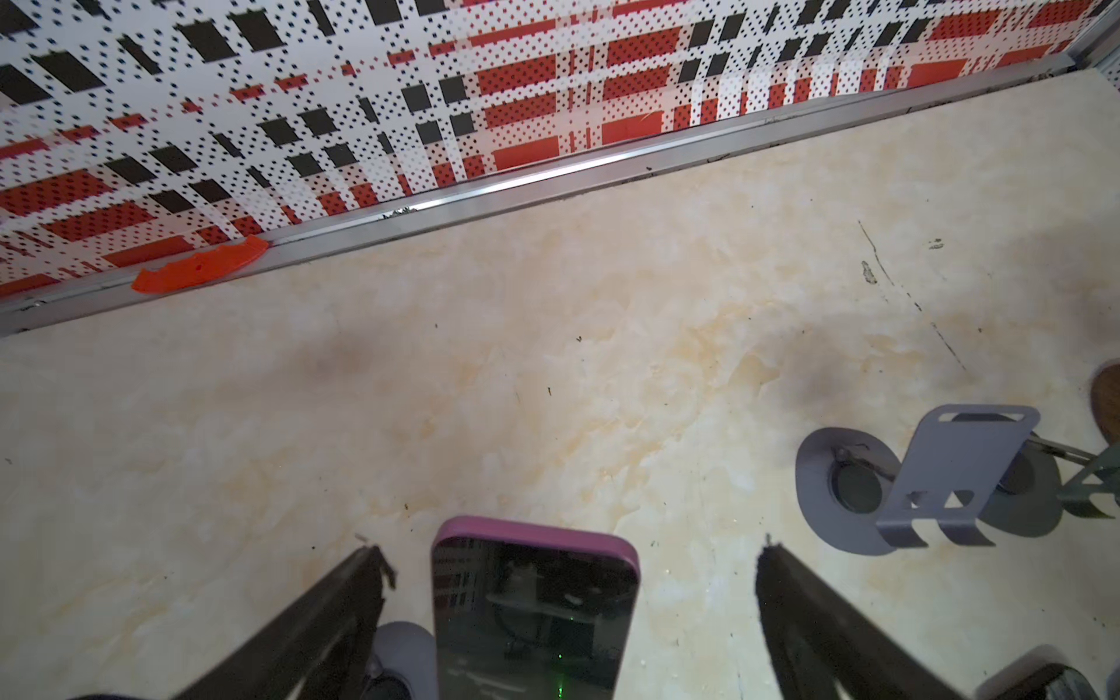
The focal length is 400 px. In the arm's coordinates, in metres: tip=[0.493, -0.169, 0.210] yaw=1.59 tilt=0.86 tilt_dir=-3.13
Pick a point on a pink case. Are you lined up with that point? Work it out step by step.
Pink case: pixel (533, 607)
Going straight down, the gripper lands at: (564, 561)
Gap right in the picture ≈ -0.011 m
Gap up in the picture ≈ -0.015 m
Picture right, in the arm's axes = (cos(yaw), sin(yaw)) = (cos(1.59), sin(1.59)) = (-0.019, 1.000)
Picture up, in the arm's axes = (-sin(yaw), cos(yaw)) = (-1.000, -0.019)
Move = gap right × picture right + gap up × picture up = -0.011 × (-0.019, 1.000) + (-0.015) × (-1.000, -0.019) = (0.015, -0.011) m
Goal = tip + move = (0.493, -0.169) + (0.015, -0.011) = (0.508, -0.180) m
Length of the move = √(0.015² + (-0.011)²) = 0.019 m
Lined up (within 0.02 m)? 0.019 < 0.02, so yes
